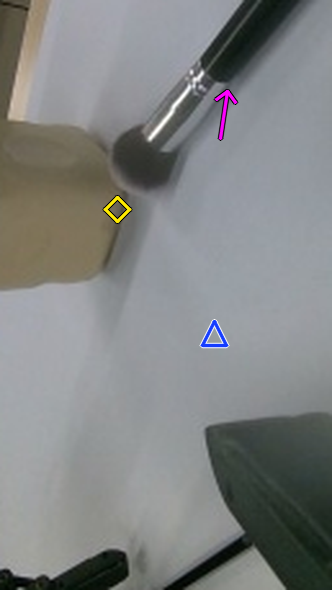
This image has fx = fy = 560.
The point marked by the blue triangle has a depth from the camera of 27.0 centimeters.
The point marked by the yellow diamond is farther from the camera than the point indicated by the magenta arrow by 8.2 centimeters.
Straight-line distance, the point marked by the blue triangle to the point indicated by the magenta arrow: 11.3 centimeters.
